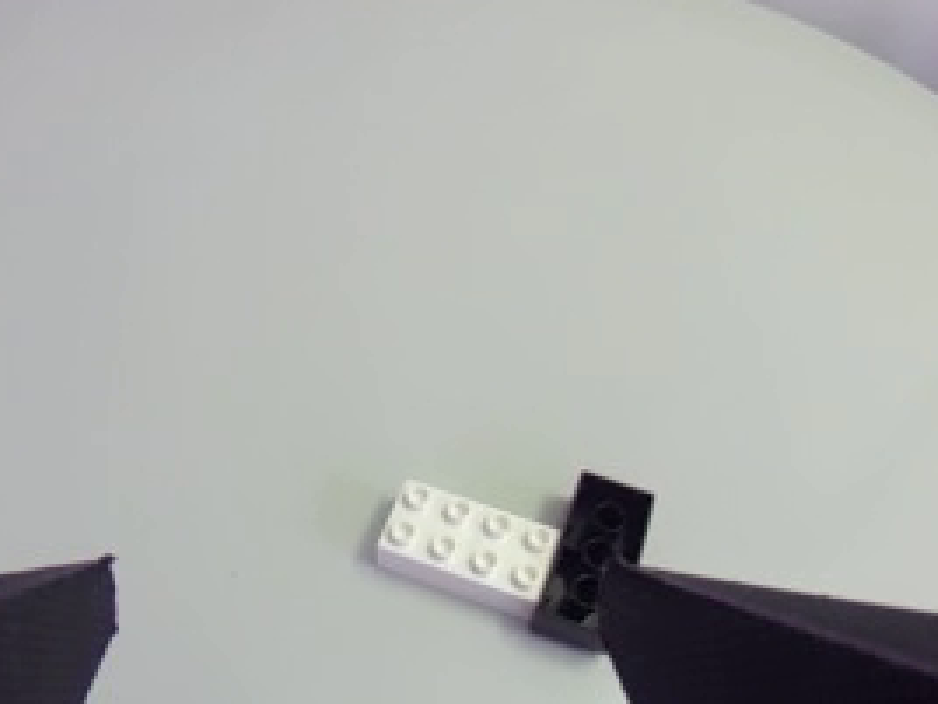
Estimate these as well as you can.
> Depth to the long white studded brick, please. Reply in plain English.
That's 285 mm.
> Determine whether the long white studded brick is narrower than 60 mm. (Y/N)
Y
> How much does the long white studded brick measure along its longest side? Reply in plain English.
I'd put the long white studded brick at 60 mm.
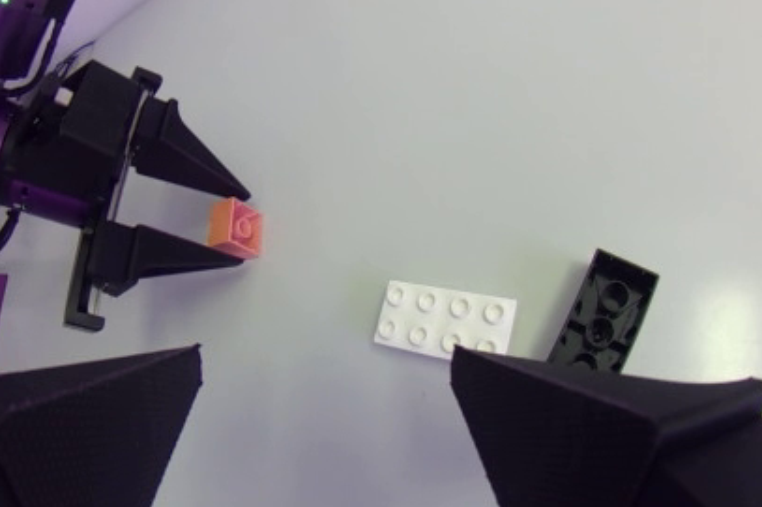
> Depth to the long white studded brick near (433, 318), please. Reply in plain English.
That's 203 mm.
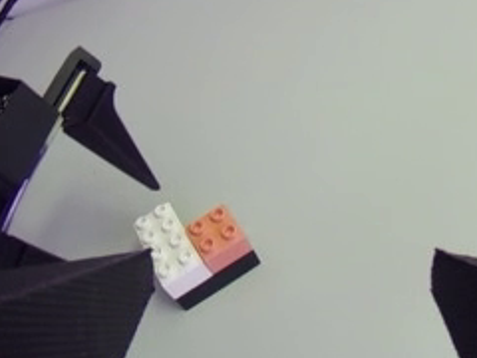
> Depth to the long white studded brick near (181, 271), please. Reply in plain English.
That's 273 mm.
